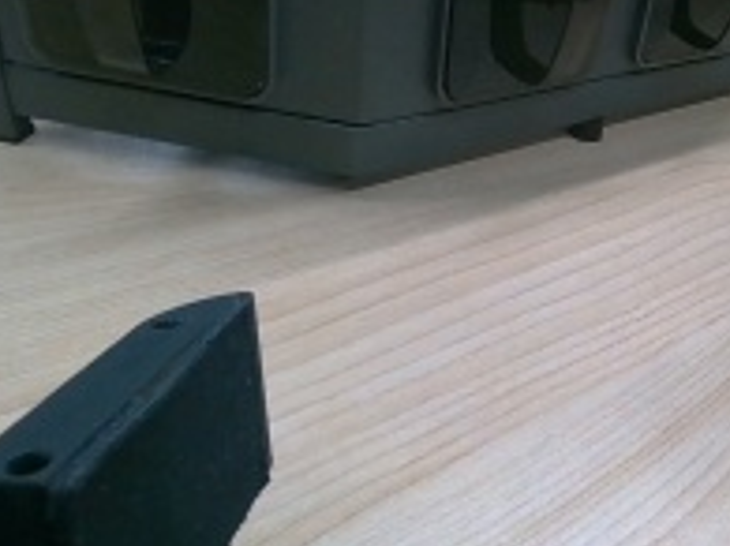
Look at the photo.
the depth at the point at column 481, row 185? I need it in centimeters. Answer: 35.0
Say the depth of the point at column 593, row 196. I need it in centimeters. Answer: 34.7
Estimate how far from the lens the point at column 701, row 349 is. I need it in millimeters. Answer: 264
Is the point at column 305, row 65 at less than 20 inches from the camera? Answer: Yes
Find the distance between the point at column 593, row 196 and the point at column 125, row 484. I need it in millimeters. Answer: 303
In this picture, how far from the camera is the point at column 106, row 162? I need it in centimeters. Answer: 35.2
